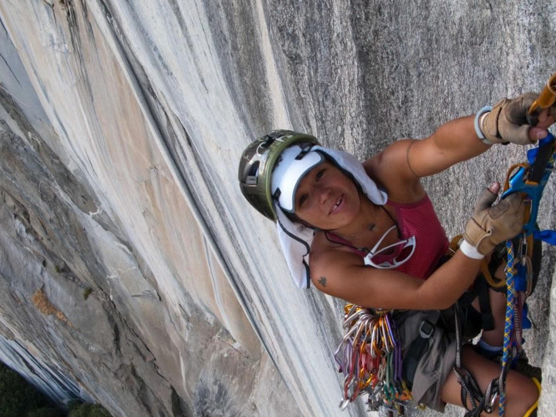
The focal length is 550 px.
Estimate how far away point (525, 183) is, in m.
1.275
